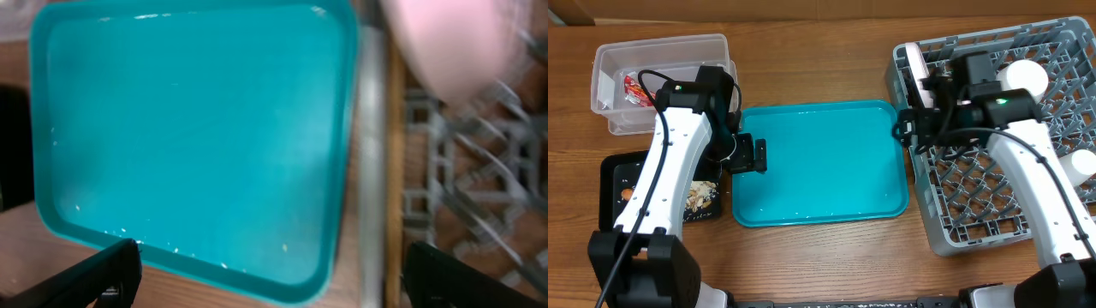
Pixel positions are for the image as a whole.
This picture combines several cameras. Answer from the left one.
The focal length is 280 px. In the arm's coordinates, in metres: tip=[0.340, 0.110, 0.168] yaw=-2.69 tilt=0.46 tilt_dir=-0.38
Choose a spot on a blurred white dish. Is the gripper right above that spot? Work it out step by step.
Blurred white dish: at (454, 43)
Spot straight below the gripper: (330, 173)
Error right in the image ≈ 0.055 m
Error up in the image ≈ 0.071 m
Image right, in the arm's axes = (cos(yaw), sin(yaw)) = (cos(-2.69), sin(-2.69)) = (-0.900, -0.436)
Image up, in the arm's axes = (-sin(yaw), cos(yaw)) = (0.436, -0.900)
Move = error right · image right + error up · image up = 0.055 · (-0.900, -0.436) + 0.071 · (0.436, -0.900) = (-0.019, -0.088) m
Goal = tip + move = (0.340, 0.110) + (-0.019, -0.088) = (0.321, 0.022) m
Length of the move = √((-0.019)² + (-0.088)²) = 0.090 m
Lined up (within 0.02 m)? 0.090 ≥ 0.02, so no
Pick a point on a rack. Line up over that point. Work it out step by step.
Rack: at (462, 188)
Spot straight below the gripper: (330, 173)
Error right in the image ≈ 0.103 m
Error up in the image ≈ -0.005 m
Image right, in the arm's axes = (cos(yaw), sin(yaw)) = (cos(-2.69), sin(-2.69)) = (-0.900, -0.436)
Image up, in the arm's axes = (-sin(yaw), cos(yaw)) = (0.436, -0.900)
Move = error right · image right + error up · image up = 0.103 · (-0.900, -0.436) + (-0.005) · (0.436, -0.900) = (-0.095, -0.040) m
Goal = tip + move = (0.340, 0.110) + (-0.095, -0.040) = (0.245, 0.070) m
Length of the move = √((-0.095)² + (-0.040)²) = 0.103 m
Already lined up (within 0.02 m)? 0.103 ≥ 0.02, so no
